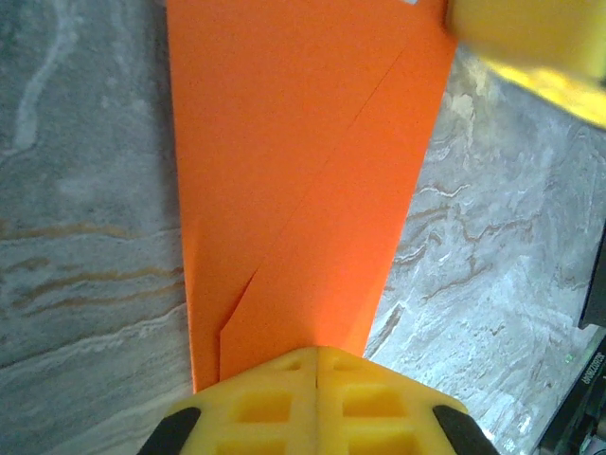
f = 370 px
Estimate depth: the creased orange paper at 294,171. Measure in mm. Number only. 74
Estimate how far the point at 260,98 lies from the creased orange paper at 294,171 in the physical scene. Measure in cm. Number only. 1.5
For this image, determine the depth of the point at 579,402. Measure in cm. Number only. 30.4
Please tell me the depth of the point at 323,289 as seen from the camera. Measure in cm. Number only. 8.7
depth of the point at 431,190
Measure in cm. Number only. 11.2
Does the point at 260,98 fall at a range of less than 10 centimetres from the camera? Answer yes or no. Yes
